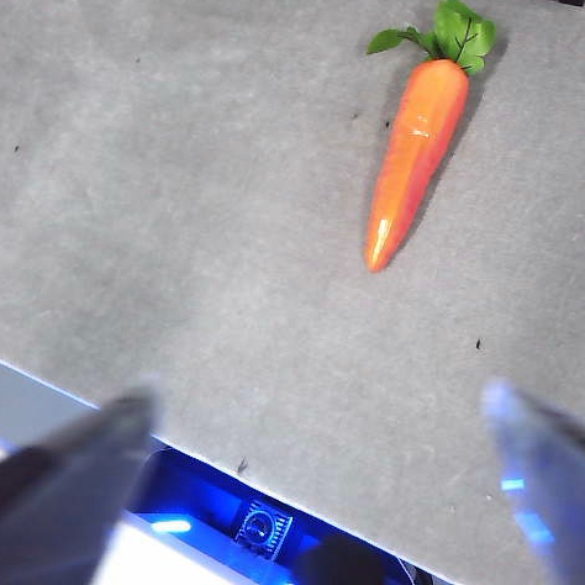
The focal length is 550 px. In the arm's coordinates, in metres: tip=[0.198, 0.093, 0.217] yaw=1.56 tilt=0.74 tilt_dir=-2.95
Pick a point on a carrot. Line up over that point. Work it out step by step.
Carrot: at (462, 36)
Where the gripper would land: (388, 451)
Error right in the picture ≈ 0.058 m
Error up in the picture ≈ 0.255 m
Picture right, in the arm's axes = (cos(yaw), sin(yaw)) = (cos(1.56), sin(1.56)) = (0.011, 1.000)
Picture up, in the arm's axes = (-sin(yaw), cos(yaw)) = (-1.000, 0.011)
Move = error right × picture right + error up × picture up = 0.058 × (0.011, 1.000) + 0.255 × (-1.000, 0.011) = (-0.254, 0.061) m
Goal = tip + move = (0.198, 0.093) + (-0.254, 0.061) = (-0.056, 0.154) m
Distance to move = √((-0.254)² + 0.061²) = 0.261 m
Lined up already (within 0.02 m)? 0.261 ≥ 0.02, so no
